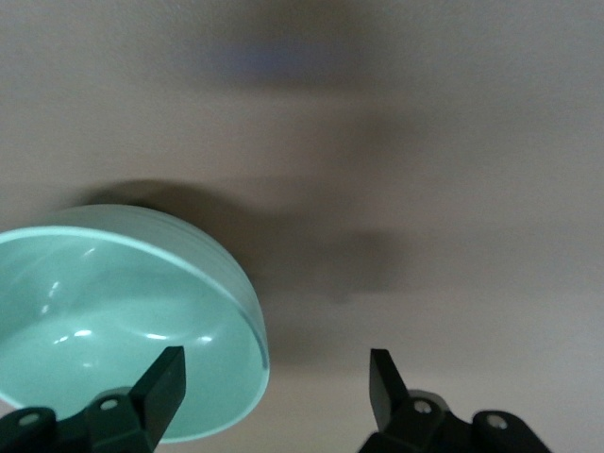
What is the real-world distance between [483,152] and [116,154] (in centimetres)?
16.8

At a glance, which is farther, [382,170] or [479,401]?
[479,401]

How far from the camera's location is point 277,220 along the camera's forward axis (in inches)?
7.29

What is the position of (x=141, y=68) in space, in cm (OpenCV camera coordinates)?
(-6.6, -6.5, 14.7)

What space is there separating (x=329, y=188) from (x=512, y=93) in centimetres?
8.7

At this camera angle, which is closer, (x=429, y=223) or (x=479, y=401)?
(x=429, y=223)

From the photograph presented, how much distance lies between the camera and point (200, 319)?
0.21 metres

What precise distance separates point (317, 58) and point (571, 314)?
21.2cm

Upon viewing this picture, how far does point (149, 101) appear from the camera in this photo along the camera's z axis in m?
0.15

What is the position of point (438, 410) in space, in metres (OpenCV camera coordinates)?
(0.039, 0.053, 0.106)

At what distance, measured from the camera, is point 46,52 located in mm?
144

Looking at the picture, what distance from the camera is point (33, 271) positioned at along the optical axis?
0.17 metres

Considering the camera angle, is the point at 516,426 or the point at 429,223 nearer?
the point at 516,426

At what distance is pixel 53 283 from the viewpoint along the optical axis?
18.2 cm

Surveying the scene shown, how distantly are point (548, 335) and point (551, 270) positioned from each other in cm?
5.6

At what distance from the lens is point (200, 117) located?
15.8 cm

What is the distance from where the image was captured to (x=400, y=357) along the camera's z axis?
0.24 meters
